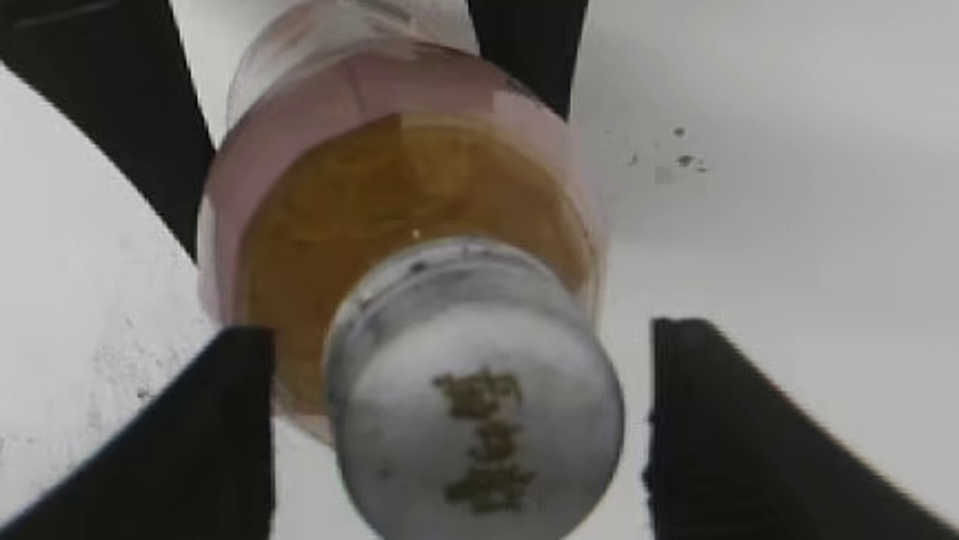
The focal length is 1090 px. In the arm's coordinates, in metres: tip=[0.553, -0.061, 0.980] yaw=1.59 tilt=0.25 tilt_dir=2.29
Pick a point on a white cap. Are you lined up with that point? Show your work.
White cap: pixel (476, 405)
Where the gripper would land: (470, 406)
Error right in the image ≈ -0.002 m
Error up in the image ≈ 0.006 m
Image right, in the arm's axes = (cos(yaw), sin(yaw)) = (cos(1.59), sin(1.59)) = (-0.019, 1.000)
Image up, in the arm's axes = (-sin(yaw), cos(yaw)) = (-1.000, -0.019)
Move = error right × image right + error up × image up = -0.002 × (-0.019, 1.000) + 0.006 × (-1.000, -0.019) = (-0.006, -0.002) m
Goal = tip + move = (0.553, -0.061) + (-0.006, -0.002) = (0.547, -0.063) m
Length of the move = √((-0.006)² + (-0.002)²) = 0.006 m
Lined up (within 0.02 m)? 0.006 < 0.02, so yes
